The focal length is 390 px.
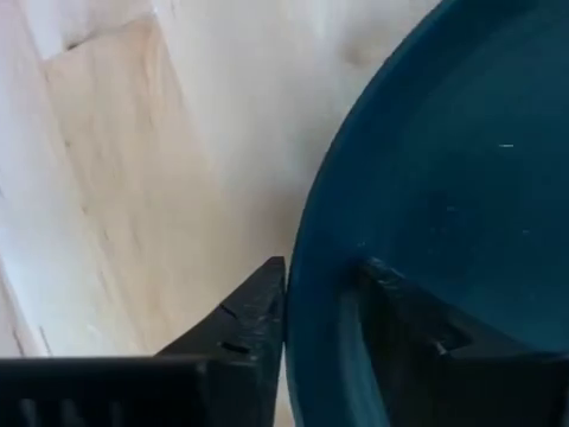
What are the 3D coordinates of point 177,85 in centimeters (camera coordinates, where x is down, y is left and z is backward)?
(-3.6, 3.0, -10.8)

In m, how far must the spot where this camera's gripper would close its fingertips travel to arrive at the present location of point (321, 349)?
0.02

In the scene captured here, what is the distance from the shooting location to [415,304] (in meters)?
0.08

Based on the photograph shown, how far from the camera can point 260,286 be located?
86 mm

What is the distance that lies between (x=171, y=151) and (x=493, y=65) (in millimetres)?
90

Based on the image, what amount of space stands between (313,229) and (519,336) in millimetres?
69

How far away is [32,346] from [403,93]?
0.495 feet

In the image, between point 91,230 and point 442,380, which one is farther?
point 91,230

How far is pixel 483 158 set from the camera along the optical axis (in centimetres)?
10.3

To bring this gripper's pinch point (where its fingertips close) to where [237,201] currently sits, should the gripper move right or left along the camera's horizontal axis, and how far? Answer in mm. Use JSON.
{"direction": "left", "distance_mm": 27}

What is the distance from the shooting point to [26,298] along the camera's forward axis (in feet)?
0.45

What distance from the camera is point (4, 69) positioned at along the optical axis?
12.0cm

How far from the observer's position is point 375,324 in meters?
0.09

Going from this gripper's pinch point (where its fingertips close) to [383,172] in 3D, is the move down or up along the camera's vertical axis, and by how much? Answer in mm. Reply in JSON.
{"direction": "up", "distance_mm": 30}

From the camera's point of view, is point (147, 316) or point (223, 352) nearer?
point (223, 352)

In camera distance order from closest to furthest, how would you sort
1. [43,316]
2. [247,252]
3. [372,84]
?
[372,84] < [247,252] < [43,316]

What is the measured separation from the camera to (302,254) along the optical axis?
0.336 ft

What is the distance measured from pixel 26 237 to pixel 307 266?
0.10 metres

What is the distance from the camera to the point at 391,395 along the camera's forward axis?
0.08 metres

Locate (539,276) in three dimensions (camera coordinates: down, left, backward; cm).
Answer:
(1.8, -7.3, -10.7)

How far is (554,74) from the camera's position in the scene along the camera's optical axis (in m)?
0.10

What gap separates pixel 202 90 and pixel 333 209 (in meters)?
0.05

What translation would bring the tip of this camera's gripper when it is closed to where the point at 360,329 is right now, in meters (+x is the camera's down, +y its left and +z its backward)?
(0.015, -0.009, -0.001)

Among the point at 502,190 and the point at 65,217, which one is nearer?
the point at 502,190

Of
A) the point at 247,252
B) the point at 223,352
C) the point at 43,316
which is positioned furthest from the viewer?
the point at 43,316

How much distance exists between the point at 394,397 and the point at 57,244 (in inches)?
4.43

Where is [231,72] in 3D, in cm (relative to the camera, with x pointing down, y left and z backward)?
(-3.8, 1.4, -10.5)
